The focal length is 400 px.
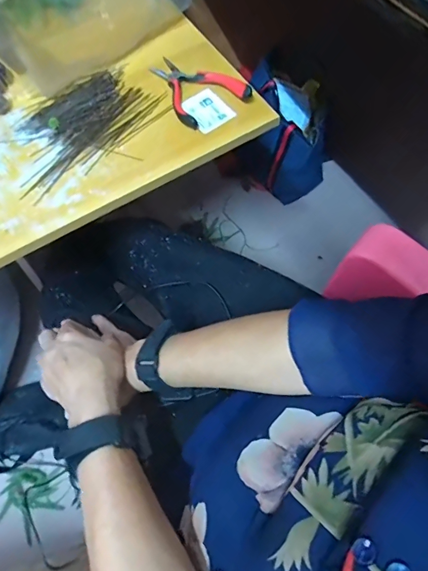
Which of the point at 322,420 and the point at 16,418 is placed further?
the point at 16,418

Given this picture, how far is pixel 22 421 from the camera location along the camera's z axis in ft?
2.395

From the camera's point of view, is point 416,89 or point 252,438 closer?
point 252,438

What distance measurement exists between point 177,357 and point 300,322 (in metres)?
0.124

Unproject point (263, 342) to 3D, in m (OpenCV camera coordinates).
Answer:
(0.040, 0.046, 0.320)

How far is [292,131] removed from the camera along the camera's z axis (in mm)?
819

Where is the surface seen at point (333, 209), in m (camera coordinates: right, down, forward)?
(0.292, -0.184, 0.975)

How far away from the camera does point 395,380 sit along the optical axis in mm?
269

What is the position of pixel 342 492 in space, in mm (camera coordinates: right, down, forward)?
(80, 129, 248)

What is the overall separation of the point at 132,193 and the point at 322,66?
62.0cm

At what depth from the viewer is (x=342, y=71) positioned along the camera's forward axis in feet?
2.670

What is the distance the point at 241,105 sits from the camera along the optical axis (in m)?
0.497

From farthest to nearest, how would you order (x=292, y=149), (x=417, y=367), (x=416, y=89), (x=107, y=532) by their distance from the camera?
(x=292, y=149) → (x=416, y=89) → (x=107, y=532) → (x=417, y=367)

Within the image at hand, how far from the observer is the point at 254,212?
102.3 centimetres

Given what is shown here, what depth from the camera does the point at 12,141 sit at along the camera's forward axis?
1.596 feet

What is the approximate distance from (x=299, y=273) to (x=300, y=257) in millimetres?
39

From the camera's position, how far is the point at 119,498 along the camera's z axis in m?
0.290

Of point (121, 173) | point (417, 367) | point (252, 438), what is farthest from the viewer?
point (121, 173)

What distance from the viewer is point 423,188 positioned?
3.034 feet

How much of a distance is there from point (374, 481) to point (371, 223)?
81.7 centimetres

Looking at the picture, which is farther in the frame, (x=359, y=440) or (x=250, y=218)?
(x=250, y=218)

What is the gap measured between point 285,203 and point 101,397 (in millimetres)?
785

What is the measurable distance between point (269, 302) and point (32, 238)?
0.276m
